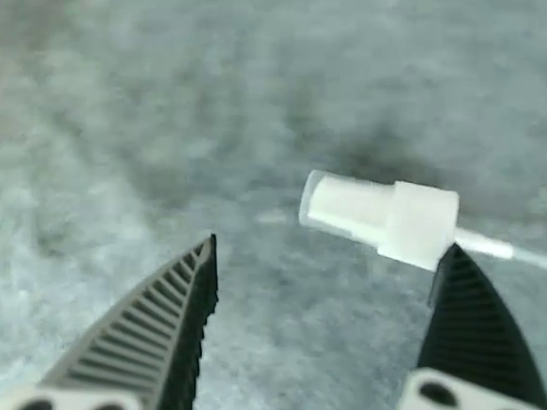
Query: distance the spot at pixel (322, 98) and the spot at pixel (109, 199)
Report lengths in inches.
Result: Best guess: 3 inches.
Query: How far back from the lens is the spot at pixel (48, 209)? Report lengths in inches.
Result: 7 inches or so.
Query: If you measured from the camera, would the spot at pixel (109, 199) or the spot at pixel (418, 149) be closer?
Result: Closer: the spot at pixel (418, 149)
Query: Of the spot at pixel (95, 226) and the spot at pixel (322, 98), which one is farther from the camera?
Result: The more distant is the spot at pixel (95, 226).
Query: Checking: how far is the spot at pixel (254, 271) from my camera right now? Report lengths in inches.
Result: The camera is 6 inches from the spot at pixel (254, 271).
